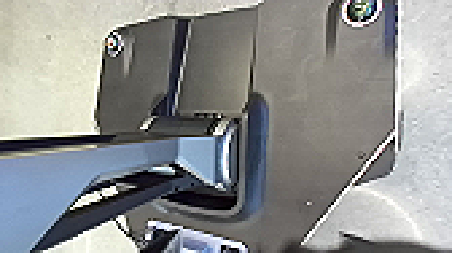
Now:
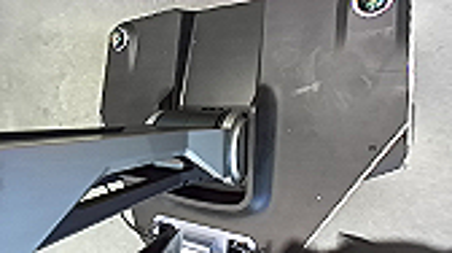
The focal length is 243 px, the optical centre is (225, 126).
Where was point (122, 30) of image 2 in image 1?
[117, 36]
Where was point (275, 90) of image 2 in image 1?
[267, 97]
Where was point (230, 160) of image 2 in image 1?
[221, 166]
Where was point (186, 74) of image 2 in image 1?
[181, 79]
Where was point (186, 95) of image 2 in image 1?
[181, 100]
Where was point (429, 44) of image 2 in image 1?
[418, 51]
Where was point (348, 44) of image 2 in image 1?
[338, 52]
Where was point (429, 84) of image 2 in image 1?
[418, 91]
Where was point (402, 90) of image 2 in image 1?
[389, 98]
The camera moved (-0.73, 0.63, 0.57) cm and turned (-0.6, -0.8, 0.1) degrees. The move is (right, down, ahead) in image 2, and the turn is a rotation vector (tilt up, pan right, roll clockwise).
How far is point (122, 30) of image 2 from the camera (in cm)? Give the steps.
In image 1: (117, 36)
Lens distortion: small
With the camera's turn undone = (117, 36) rotated by (0.6, 0.8, -0.1) degrees = (120, 34)
Shift in y = 34 - 30 = 4 px, too small to triangulate
Depth by eye ≈ 58.5 cm
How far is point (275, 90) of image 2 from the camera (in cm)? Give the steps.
In image 1: (267, 97)
Lens distortion: small
With the camera's turn undone = (267, 97) rotated by (0.6, 0.8, -0.1) degrees = (271, 94)
Shift in x = 271 - 275 = -4 px, too small to triangulate
Depth by eye ≈ 41.8 cm
